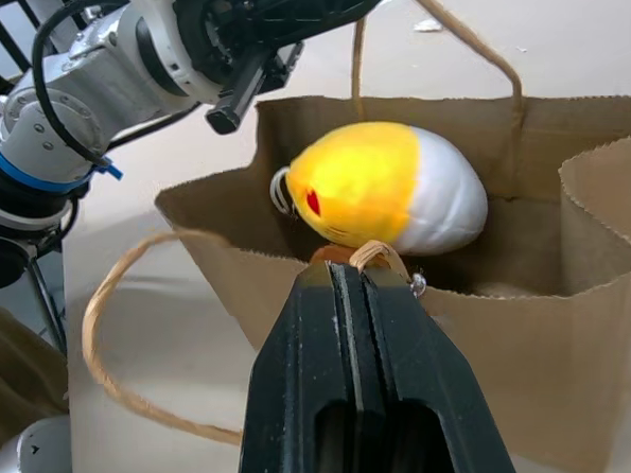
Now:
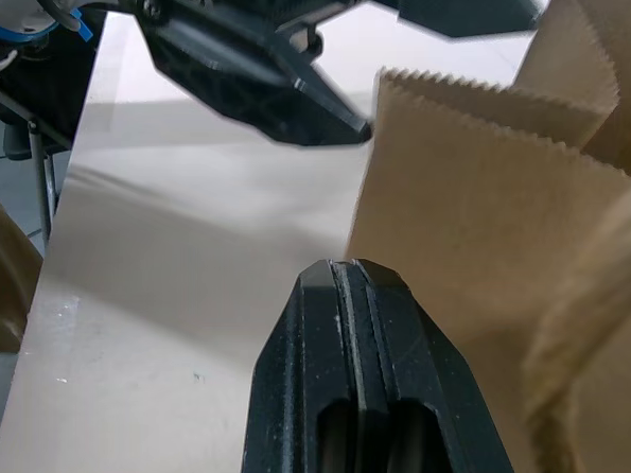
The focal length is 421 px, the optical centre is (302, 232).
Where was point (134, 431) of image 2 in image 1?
[164, 395]
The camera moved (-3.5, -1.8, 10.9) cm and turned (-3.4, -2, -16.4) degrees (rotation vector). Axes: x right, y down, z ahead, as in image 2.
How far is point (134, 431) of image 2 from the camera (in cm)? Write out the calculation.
Match in image 1: (164, 395)
Lens distortion: small
With the camera's turn undone = (164, 395) rotated by (3.4, 2, 16.4) degrees = (147, 324)
Shift in y = 324 - 431 = -107 px
Pixels from centre = 324 - 232 = 92 px
Depth = (focal length * move down - pixels from centre * move ahead) / shift = (421 * (-1.8) - 92 * 10.9) / (-107) = (-757.8 - 1002.8) / (-107) = -1760.6 / (-107) = 16.5 cm
